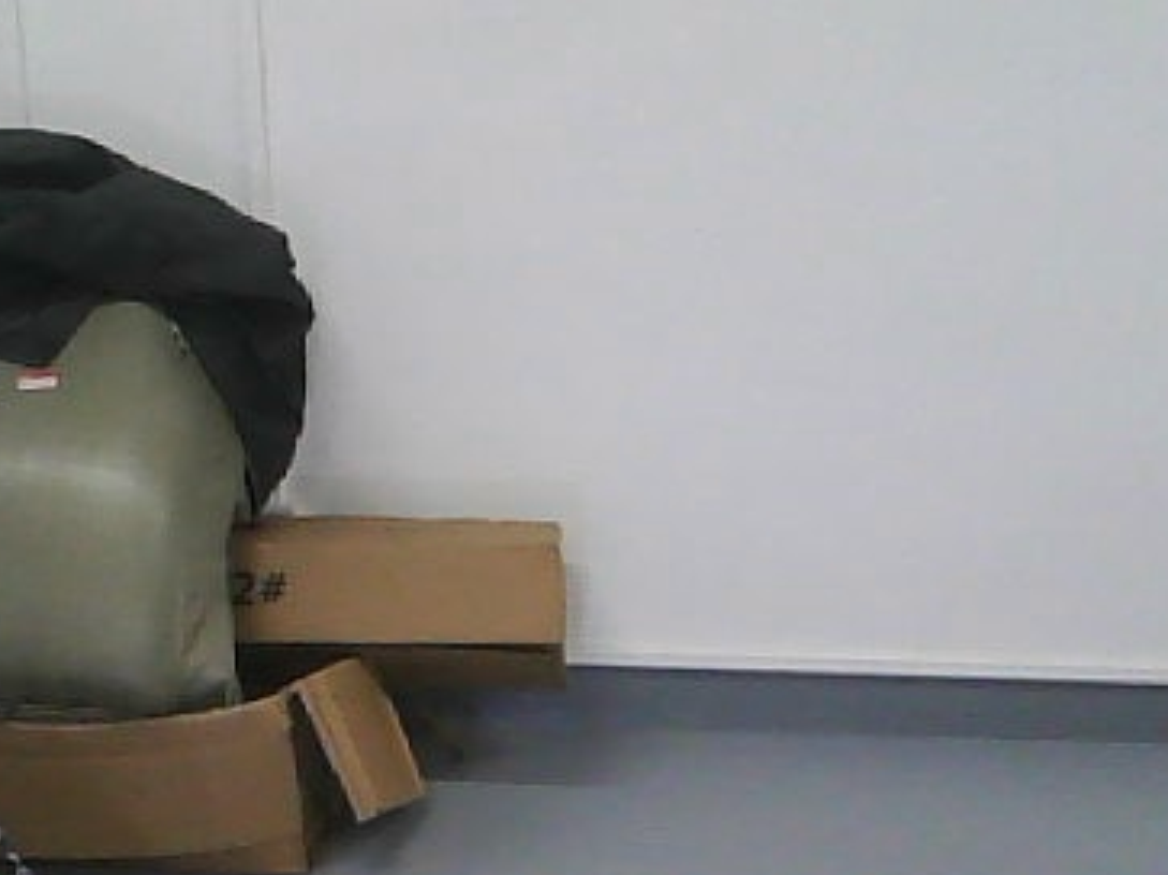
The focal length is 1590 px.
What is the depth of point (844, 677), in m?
2.446
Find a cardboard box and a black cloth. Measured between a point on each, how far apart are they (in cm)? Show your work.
Cardboard box: at (445, 603), depth ≈ 215.8 cm
Black cloth: at (24, 226), depth ≈ 200.6 cm
Offset across the image ≈ 69.8 cm
Depth offset = 215.8 − 200.6 = 15.2 cm
Total distance = √(offset across the image² + depth offset²) = √(69.8² + 15.2²) = 71.4 cm
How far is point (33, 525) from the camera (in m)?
1.895
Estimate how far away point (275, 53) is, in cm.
220.4
